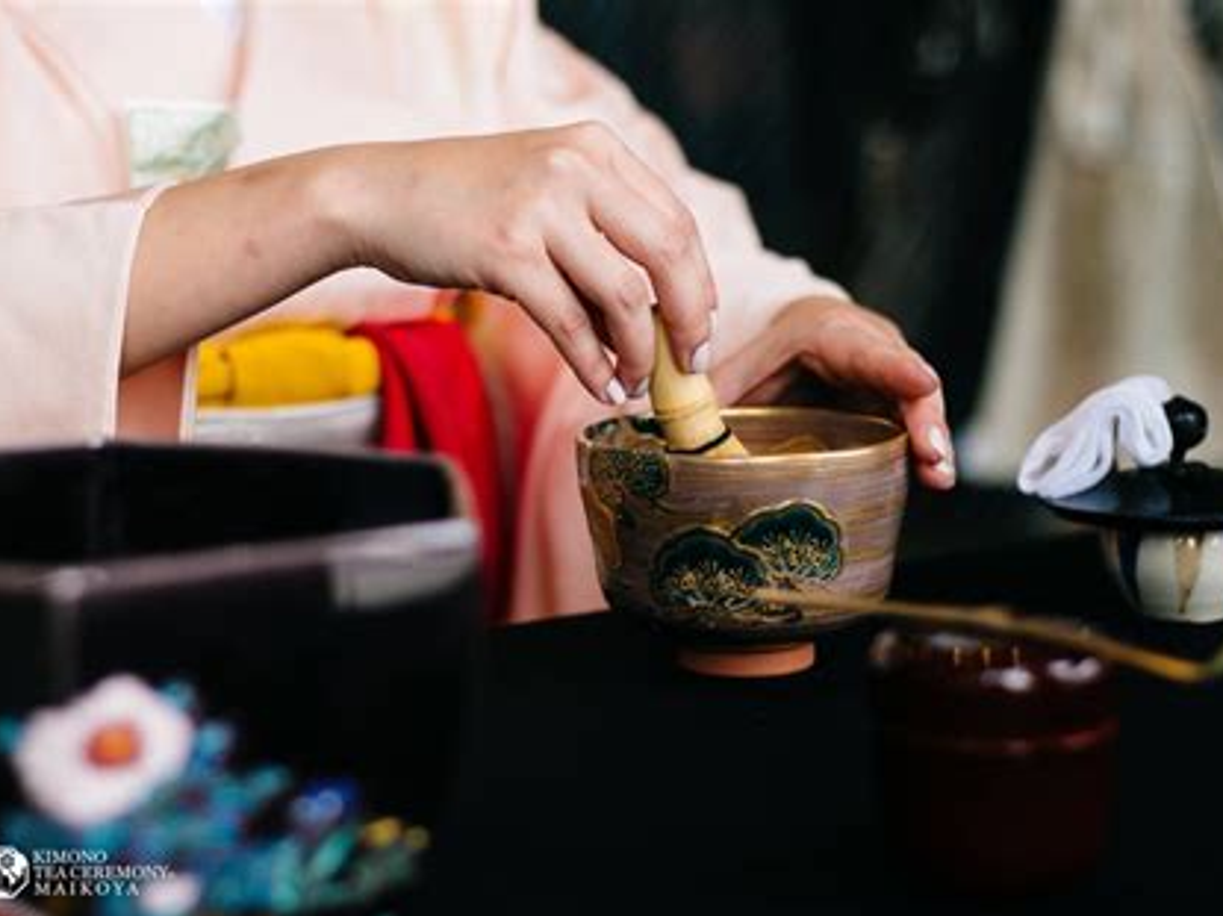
depth at the tea bowl: 0.96 m
lens-to-point 419,590 distance: 0.69 m
camera-to-wooden tea scoop seen at 1044,631 distance: 0.78 m
the container lid seen at 1183,490 depth value: 1.08 m
distance from camera to the red lacquer container: 0.77 m
estimated 3D distance, the wooden tea scoop seen at 1044,631 to the red lacquer container seen at 994,761: 0.04 m
distance from camera to point 269,755: 0.68 m
point 293,693 range from camera: 0.68 m
